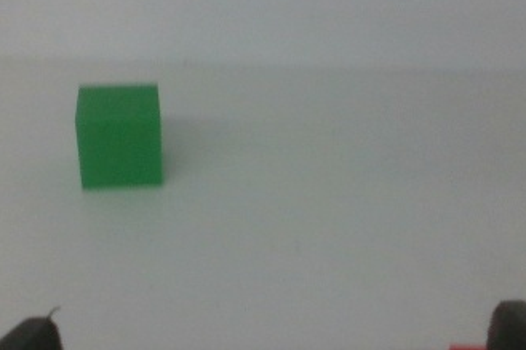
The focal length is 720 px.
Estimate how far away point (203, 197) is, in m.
0.446
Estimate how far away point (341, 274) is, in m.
0.387
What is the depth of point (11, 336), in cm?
10.6
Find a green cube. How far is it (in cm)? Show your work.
Location: (115, 107)
Edges: (116, 84), (121, 185)
Size in pixels = √((121 - 116)² + (185 - 84)²) = 101 px
Physical size ≈ 6.5 cm
Depth = focal length · physical size / size in pixels = 720 · 6.5 / 101 = 46.3 cm
